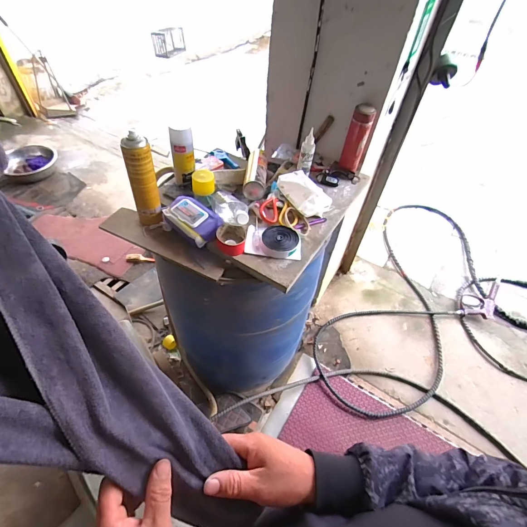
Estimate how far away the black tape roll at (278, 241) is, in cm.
84.5
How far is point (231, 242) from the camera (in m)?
0.810
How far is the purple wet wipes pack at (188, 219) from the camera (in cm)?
86.9
